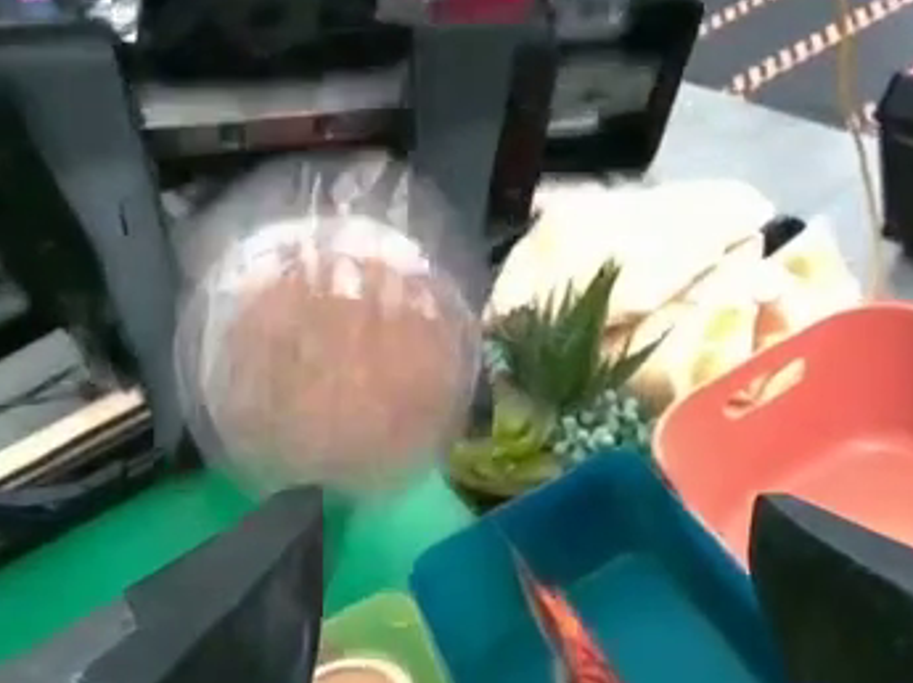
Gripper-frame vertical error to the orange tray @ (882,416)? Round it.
5 in down

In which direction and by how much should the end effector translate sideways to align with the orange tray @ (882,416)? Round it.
8 in right

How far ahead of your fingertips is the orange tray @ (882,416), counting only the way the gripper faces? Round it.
12 in

